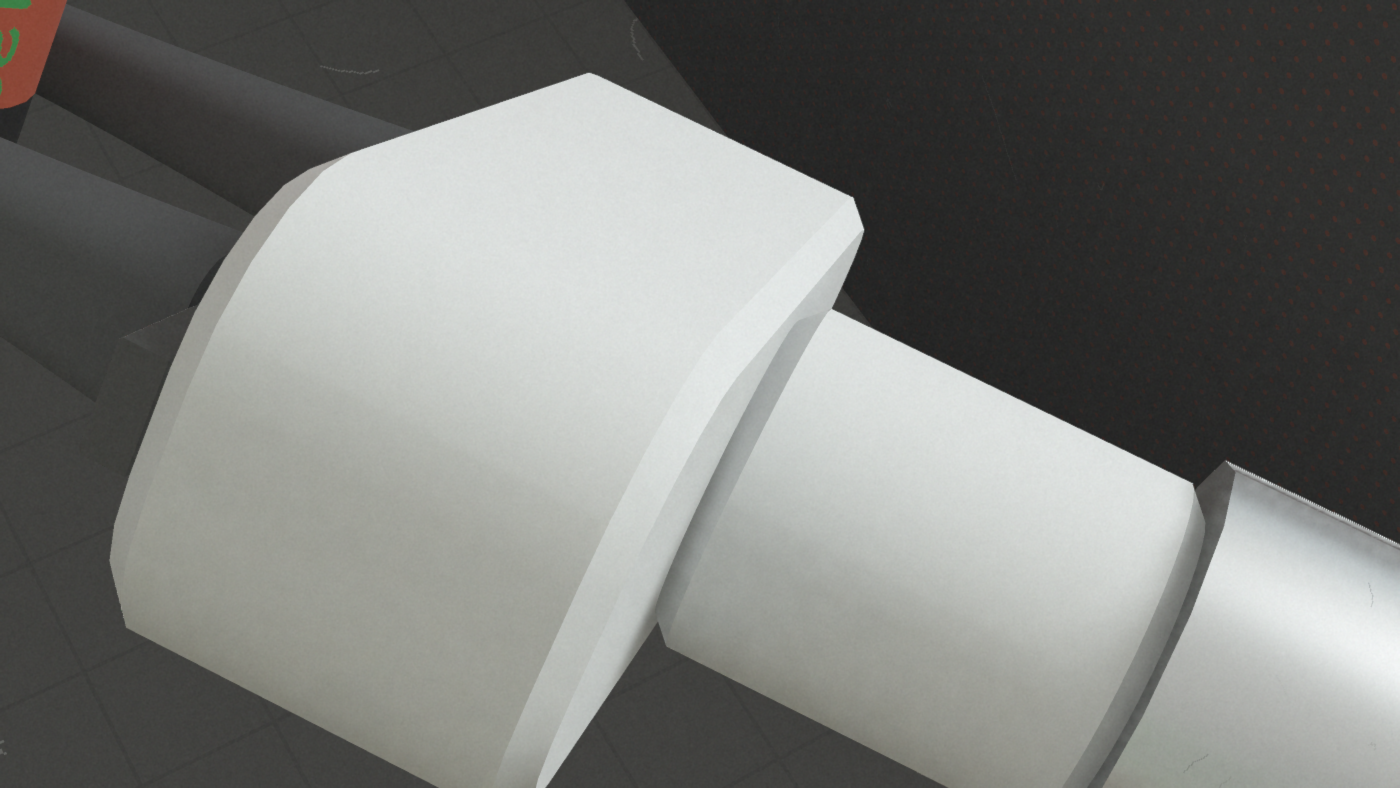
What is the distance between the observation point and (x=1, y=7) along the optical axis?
0.27m

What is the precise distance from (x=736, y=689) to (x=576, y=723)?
42.0 cm

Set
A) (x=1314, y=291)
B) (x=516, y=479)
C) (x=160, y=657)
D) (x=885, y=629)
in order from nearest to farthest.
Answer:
(x=516, y=479) → (x=885, y=629) → (x=160, y=657) → (x=1314, y=291)

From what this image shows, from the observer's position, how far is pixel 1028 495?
250mm

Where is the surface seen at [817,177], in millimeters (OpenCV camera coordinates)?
(64, -117, 1200)

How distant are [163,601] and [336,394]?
0.096 feet

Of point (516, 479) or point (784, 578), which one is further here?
point (784, 578)

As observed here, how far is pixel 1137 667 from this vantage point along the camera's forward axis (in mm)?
245

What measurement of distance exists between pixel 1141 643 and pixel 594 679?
2.47 inches

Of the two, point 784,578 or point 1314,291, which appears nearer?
point 784,578

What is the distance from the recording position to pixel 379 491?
0.673 feet

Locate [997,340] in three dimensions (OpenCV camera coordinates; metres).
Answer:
(0.147, -0.027, 1.097)

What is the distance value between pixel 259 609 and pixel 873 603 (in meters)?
0.07

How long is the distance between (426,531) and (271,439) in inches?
0.67

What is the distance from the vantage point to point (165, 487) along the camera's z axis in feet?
0.69

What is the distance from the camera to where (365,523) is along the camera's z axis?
206 millimetres

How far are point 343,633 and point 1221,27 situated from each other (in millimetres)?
694

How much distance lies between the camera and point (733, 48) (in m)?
1.23

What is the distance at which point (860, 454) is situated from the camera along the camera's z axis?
0.25 meters

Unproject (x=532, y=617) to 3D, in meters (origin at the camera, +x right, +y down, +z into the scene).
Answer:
(-0.015, 0.021, 0.205)

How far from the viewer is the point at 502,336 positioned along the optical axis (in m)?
0.21

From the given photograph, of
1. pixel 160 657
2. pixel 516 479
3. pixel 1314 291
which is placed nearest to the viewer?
pixel 516 479
